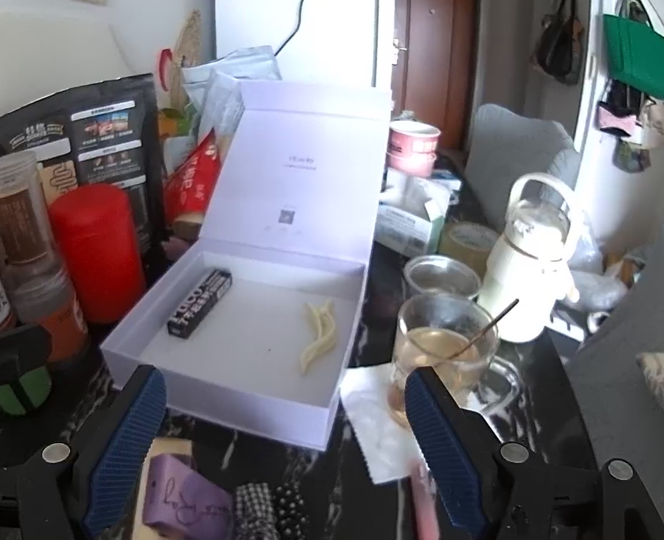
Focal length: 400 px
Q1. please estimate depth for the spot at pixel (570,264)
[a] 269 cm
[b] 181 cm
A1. b

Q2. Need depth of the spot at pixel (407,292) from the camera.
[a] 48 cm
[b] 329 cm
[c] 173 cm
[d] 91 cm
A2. a

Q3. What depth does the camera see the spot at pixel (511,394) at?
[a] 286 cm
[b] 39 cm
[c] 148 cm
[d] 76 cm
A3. b

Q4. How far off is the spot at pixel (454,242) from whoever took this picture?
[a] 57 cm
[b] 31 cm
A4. a

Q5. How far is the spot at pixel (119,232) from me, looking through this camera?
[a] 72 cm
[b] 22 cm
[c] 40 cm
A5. c

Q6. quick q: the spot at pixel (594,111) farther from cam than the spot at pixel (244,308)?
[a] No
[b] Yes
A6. b

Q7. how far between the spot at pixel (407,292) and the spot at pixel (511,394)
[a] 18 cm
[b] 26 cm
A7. a

